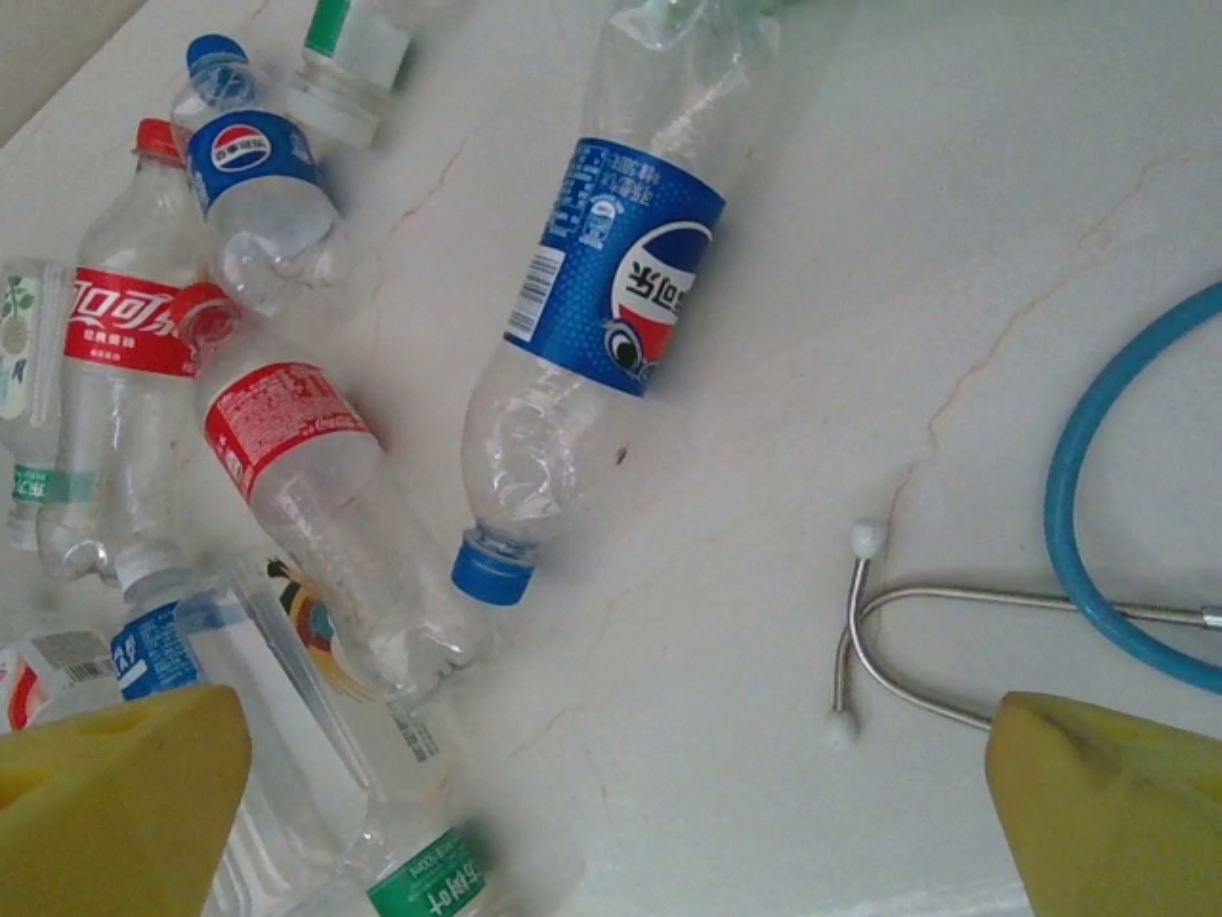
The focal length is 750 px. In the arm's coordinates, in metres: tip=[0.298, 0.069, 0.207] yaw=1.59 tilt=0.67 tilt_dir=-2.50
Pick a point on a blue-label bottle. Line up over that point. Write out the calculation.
Blue-label bottle: at (611, 287)
Where the gripper would land: (843, 582)
Offset right in the picture ≈ -0.066 m
Offset up in the picture ≈ 0.101 m
Picture right, in the arm's axes = (cos(yaw), sin(yaw)) = (cos(1.59), sin(1.59)) = (-0.019, 1.000)
Picture up, in the arm's axes = (-sin(yaw), cos(yaw)) = (-1.000, -0.019)
Move = offset right × picture right + offset up × picture up = -0.066 × (-0.019, 1.000) + 0.101 × (-1.000, -0.019) = (-0.100, -0.068) m
New position = tip + move = (0.298, 0.069) + (-0.100, -0.068) = (0.198, 0.001) m
Length of the move = √((-0.100)² + (-0.068)²) = 0.121 m
Lined up already (within 0.02 m)? 0.121 ≥ 0.02, so no
